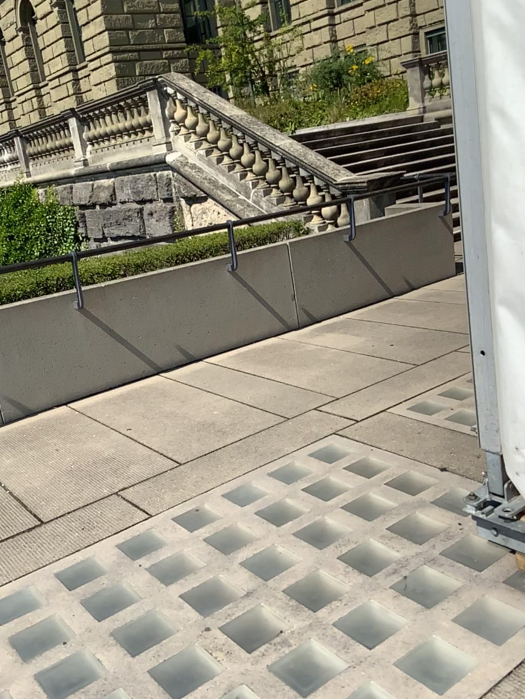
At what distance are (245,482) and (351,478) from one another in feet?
1.67

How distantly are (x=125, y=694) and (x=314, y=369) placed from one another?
121 inches

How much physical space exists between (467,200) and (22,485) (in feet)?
8.92

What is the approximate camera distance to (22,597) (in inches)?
106

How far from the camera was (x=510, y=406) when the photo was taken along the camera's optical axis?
2276 mm

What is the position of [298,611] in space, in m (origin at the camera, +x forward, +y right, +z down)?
(2.39, 0.12, 0.88)

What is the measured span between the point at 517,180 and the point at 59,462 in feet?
9.61

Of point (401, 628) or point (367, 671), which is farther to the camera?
point (401, 628)

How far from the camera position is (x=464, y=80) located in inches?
80.6

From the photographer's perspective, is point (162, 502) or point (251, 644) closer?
point (251, 644)

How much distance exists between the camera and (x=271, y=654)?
2.20 m

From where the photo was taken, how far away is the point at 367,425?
3.83 metres

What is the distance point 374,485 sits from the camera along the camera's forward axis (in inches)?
124

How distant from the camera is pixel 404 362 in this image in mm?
4776

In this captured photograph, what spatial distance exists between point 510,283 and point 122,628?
5.65ft

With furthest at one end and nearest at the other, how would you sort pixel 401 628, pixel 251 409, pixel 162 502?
pixel 251 409 → pixel 162 502 → pixel 401 628

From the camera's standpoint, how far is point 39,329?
4.95 m

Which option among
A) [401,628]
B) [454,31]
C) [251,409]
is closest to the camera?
[454,31]

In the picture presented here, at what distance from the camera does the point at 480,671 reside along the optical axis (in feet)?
6.58

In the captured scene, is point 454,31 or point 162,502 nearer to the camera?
point 454,31

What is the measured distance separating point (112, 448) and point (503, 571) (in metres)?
2.37

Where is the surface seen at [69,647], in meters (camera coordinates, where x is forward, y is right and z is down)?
(2.38, -0.64, 1.00)

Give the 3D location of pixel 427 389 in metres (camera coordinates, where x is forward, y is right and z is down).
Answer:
(4.19, 0.99, 0.24)
